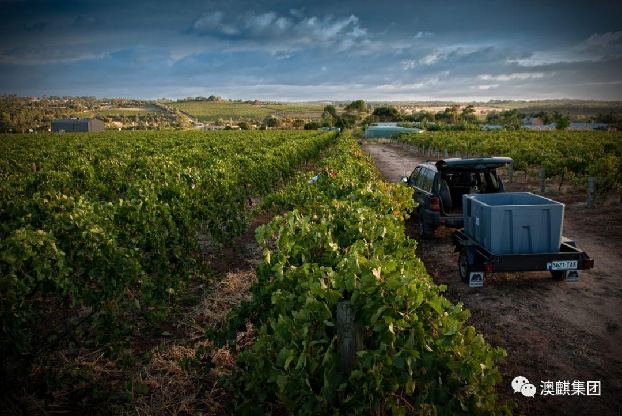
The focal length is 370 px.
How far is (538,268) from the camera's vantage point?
226 inches

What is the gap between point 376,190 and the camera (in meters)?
6.06

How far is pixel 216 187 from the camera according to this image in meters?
8.55

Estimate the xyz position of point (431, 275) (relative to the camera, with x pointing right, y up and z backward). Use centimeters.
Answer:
(224, -125, -696)

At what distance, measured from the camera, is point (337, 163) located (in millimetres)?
9828

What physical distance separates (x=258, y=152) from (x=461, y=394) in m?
14.7

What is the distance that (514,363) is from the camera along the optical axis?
14.2 ft

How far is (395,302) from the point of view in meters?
2.30

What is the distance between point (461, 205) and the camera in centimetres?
904

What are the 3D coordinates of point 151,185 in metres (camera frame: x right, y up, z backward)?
(-3.02, 0.43, -7.06)

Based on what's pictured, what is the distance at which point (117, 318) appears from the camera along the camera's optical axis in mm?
4508

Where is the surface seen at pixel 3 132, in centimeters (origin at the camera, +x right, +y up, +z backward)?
(-6403, 1563, -7775)

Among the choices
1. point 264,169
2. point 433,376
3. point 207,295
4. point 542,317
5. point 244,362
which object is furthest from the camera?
point 264,169

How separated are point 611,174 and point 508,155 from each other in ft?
28.0

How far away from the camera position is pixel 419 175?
9.93 meters

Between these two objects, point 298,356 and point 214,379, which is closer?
point 298,356

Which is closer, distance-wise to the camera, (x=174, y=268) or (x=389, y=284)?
(x=389, y=284)

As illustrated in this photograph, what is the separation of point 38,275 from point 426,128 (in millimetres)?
76378

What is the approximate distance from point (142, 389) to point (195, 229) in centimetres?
343

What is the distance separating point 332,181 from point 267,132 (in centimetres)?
5677

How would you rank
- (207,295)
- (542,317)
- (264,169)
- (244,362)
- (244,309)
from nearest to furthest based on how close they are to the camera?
1. (244,309)
2. (244,362)
3. (542,317)
4. (207,295)
5. (264,169)

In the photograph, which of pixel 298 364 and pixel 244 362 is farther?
pixel 244 362

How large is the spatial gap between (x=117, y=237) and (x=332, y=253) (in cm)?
323
